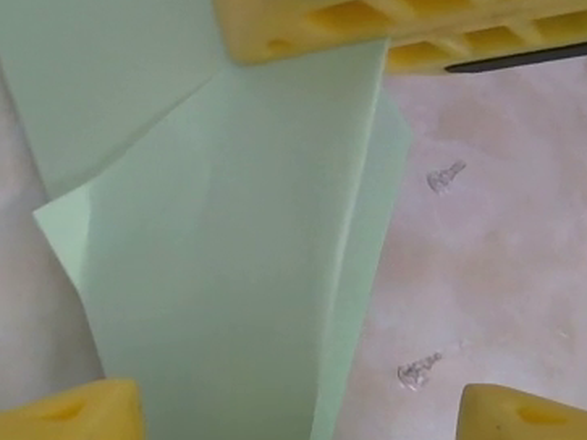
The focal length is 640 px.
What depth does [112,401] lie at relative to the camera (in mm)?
85

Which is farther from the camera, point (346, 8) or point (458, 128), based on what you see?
point (458, 128)

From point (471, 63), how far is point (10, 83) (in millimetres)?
108

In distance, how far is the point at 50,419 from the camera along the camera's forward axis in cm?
8.0

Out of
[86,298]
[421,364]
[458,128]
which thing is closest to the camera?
[86,298]

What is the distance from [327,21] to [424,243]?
0.100m

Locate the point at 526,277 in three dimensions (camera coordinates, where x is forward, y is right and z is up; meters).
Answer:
(0.171, 0.062, -0.015)

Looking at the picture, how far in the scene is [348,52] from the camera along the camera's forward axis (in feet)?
0.302

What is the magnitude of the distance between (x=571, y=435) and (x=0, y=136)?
0.132m

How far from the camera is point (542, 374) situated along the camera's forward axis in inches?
6.38

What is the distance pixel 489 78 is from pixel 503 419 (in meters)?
0.136

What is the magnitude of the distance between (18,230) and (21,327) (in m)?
0.022

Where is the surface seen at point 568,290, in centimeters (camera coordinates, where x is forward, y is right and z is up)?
(17.3, 7.4, -1.9)

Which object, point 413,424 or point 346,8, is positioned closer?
point 346,8

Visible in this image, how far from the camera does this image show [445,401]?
6.03 inches

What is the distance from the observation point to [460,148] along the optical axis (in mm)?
180

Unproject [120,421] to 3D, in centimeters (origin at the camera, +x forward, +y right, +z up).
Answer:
(8.7, -2.3, -2.7)

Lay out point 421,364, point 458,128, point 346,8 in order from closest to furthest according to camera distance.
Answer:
point 346,8, point 421,364, point 458,128

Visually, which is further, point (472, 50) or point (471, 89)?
point (471, 89)

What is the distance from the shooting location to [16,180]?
0.145 metres

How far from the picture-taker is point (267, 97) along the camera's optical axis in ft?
0.337

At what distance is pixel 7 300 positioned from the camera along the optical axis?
0.447 feet

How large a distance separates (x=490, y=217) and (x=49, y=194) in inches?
4.48
